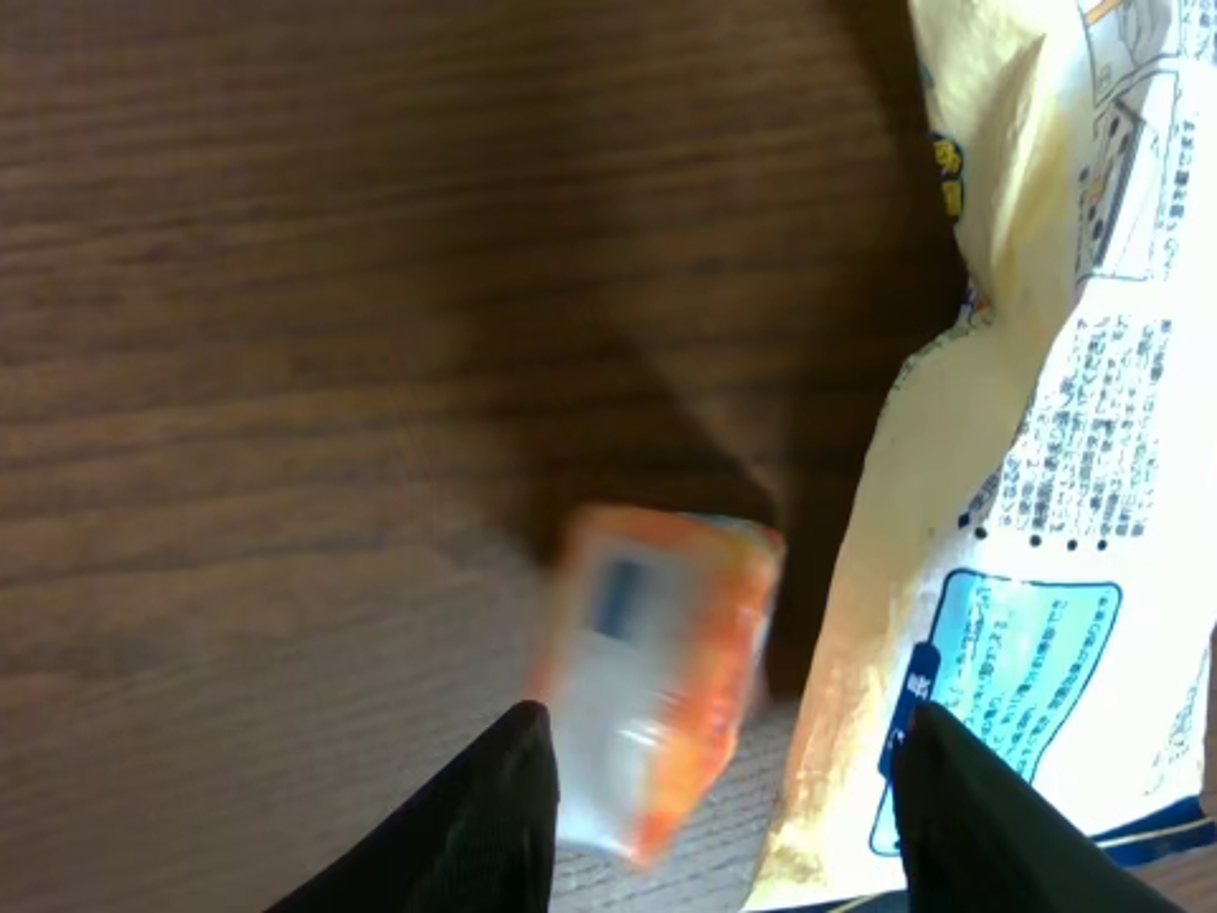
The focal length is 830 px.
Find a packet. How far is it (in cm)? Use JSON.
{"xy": [665, 579], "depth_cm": 15.8}
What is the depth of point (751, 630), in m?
0.16
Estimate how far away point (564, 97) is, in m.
0.19
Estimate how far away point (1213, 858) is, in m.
0.22
